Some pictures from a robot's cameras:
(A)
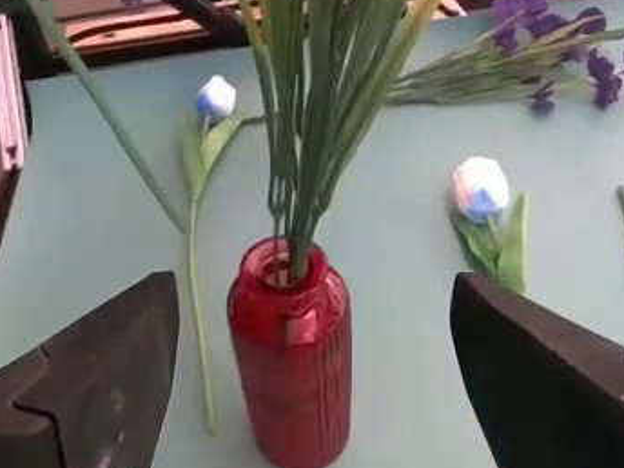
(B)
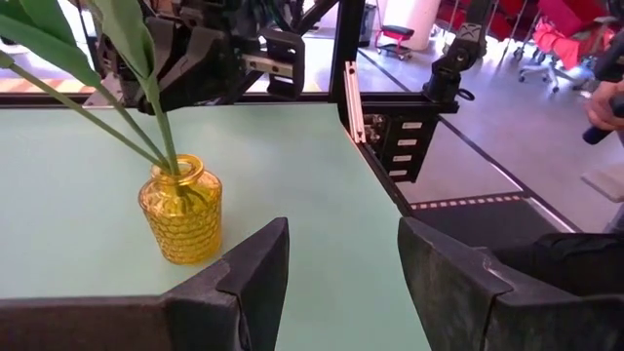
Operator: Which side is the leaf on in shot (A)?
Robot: right
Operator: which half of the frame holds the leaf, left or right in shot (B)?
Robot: left
